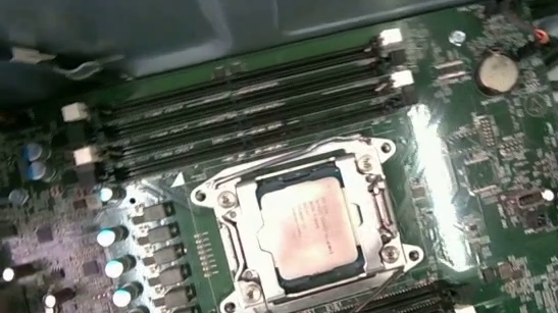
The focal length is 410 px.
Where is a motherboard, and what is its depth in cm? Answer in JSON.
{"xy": [479, 180], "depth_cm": 20.9}
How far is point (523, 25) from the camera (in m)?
0.196
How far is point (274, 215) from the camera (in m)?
0.191
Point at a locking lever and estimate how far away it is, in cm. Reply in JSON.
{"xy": [386, 287], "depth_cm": 20.2}
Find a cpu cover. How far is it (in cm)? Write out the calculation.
Location: (376, 213)
Edge pixels: (226, 250), (391, 204)
Size in the image = sqrt((391 - 226)**2 + (250 - 204)**2) = 171 px
Physical size ~ 8.3 cm
Depth = focal length * physical size / size in the image = 410 * 8.3 / 171 = 19.9 cm
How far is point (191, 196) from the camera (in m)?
0.195
